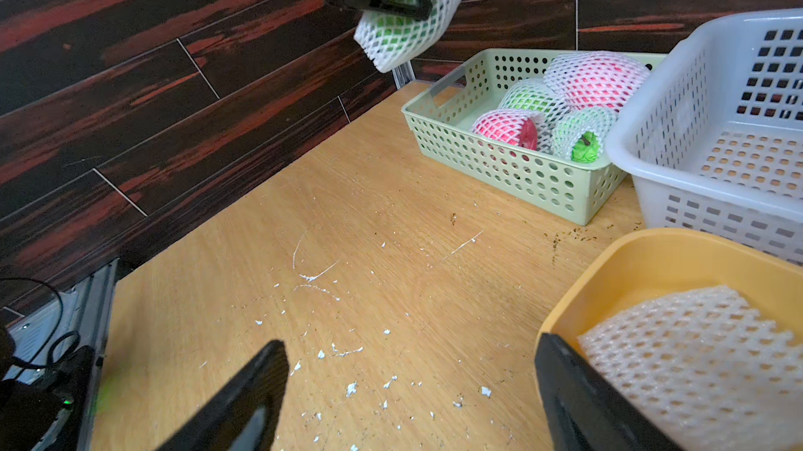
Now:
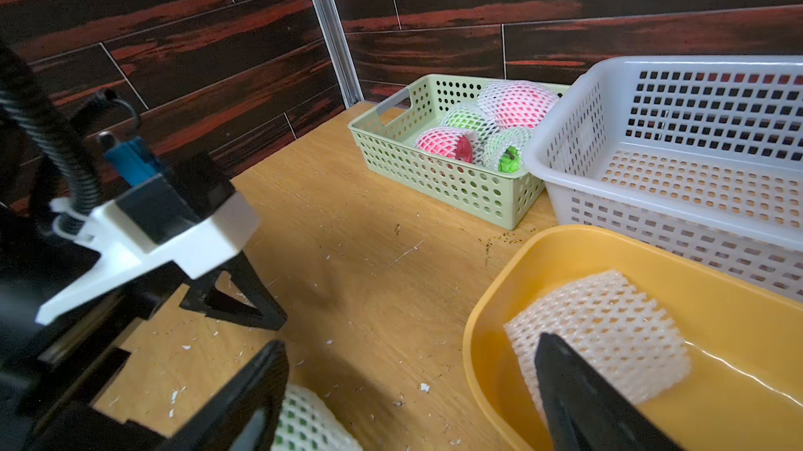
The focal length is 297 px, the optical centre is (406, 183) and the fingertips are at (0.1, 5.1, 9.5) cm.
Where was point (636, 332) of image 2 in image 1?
[760, 369]
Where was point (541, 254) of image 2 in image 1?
[627, 261]
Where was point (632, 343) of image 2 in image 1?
[753, 383]
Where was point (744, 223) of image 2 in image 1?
out of view
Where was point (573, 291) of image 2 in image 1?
[669, 307]
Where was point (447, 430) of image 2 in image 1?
[511, 440]
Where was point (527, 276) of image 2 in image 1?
[608, 284]
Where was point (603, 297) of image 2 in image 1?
[712, 320]
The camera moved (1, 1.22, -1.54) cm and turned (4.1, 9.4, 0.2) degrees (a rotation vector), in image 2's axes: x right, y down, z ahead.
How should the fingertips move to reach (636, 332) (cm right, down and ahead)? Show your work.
In image 1: (760, 369)
Lens distortion: small
Without the rotation = (760, 369) rotated by (-4.1, -9.4, -0.2) degrees = (673, 366)
Shift in x = 673 - 636 = 37 px
Pixels from centre = 673 - 406 = 267 px
Depth = (focal length * move right - pixels from centre * move ahead) / shift = (297 * 1 - 267 * (-1.54)) / 37 = (297 - (-411.18)) / 37 = 708.18 / 37 = 19.1 cm
Right of the camera ~ 14.8 cm
Down from the camera ~ 8.9 cm
Offset = (right, down, depth) - fingertips = (14.8, 8.9, 19.1) - (0.1, 5.1, 9.5) = (14.7, 3.8, 9.6) cm
Between the fingers? no
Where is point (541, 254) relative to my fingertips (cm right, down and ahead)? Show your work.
In image 1: (627, 261)
Lens distortion: small
Without the rotation = (627, 261) rotated by (-4.1, -9.4, -0.2) degrees = (563, 275)
Shift in x = 563 - 541 = 22 px
Pixels from centre = 563 - 406 = 157 px
Depth = (focal length * move right - pixels from centre * move ahead) / shift = (297 * 1 - 157 * (-1.54)) / 22 = (297 - (-241.78)) / 22 = 538.78 / 22 = 24.5 cm
Right of the camera ~ 11.2 cm
Down from the camera ~ 5.5 cm
Offset = (right, down, depth) - fingertips = (11.2, 5.5, 24.5) - (0.1, 5.1, 9.5) = (11.1, 0.4, 15.0) cm
Between the fingers? no
